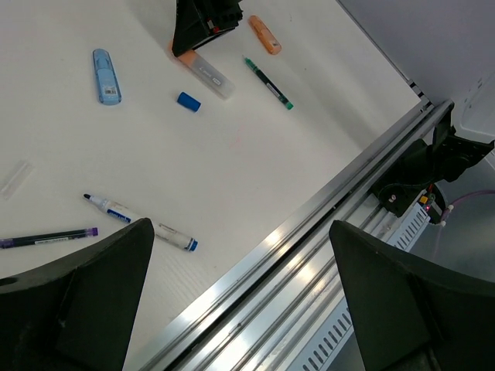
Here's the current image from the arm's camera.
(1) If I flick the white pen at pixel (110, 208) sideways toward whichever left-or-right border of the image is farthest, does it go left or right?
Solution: Right
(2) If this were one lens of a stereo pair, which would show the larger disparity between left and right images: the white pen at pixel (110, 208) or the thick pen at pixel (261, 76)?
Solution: The white pen
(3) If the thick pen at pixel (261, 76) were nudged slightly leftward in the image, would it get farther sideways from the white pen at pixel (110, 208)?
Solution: No
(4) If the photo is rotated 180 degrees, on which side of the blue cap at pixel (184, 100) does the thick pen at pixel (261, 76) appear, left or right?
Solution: Left
